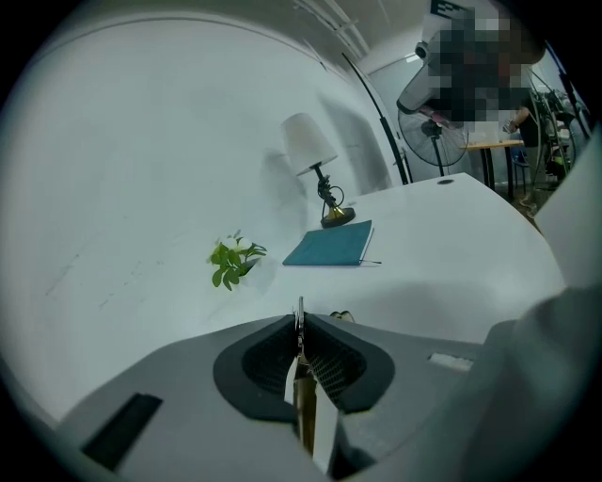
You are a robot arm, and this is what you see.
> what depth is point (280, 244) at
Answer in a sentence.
From the look of it, point (280, 244) is 46.7 centimetres from the camera.
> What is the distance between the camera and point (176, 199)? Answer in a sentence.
Looking through the camera, point (176, 199) is about 26.5 centimetres away.
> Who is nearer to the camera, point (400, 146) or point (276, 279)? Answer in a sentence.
Comparing point (400, 146) with point (276, 279), the nearer to the camera is point (276, 279).
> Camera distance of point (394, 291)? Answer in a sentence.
The range from the camera to point (394, 291) is 18.0 centimetres.
